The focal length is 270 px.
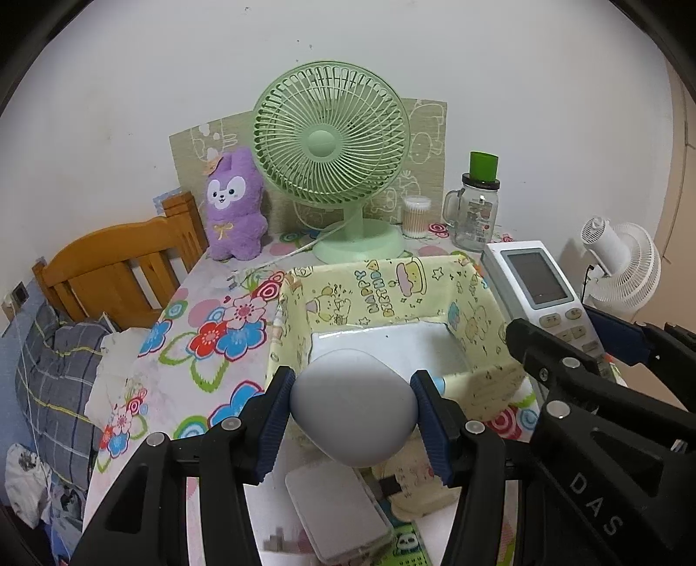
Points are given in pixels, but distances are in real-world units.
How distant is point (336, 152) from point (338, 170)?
1.03 inches

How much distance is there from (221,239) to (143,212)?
30.3cm

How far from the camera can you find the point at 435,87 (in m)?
0.385

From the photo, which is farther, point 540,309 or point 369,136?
point 369,136

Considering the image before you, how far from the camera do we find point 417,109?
41.8 cm

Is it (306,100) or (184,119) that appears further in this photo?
(184,119)

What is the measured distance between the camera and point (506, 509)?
0.496ft

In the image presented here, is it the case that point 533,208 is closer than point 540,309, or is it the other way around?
point 540,309

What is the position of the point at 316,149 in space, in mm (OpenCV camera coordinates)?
(-41, -189, 285)

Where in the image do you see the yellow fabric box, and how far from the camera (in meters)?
(383, 288), 0.287 meters

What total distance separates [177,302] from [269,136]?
1.046 feet

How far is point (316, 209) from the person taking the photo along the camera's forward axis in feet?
1.813

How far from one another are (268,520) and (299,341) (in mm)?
173

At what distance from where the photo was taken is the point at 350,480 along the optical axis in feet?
0.557

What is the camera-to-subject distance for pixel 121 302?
639mm

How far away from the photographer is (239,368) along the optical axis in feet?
0.972

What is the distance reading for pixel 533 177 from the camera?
1.633 ft

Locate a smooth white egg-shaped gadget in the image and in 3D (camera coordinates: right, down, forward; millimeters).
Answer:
(353,407), at (1, 40, 99)

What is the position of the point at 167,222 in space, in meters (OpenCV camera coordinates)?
(-0.425, -0.190, 0.493)
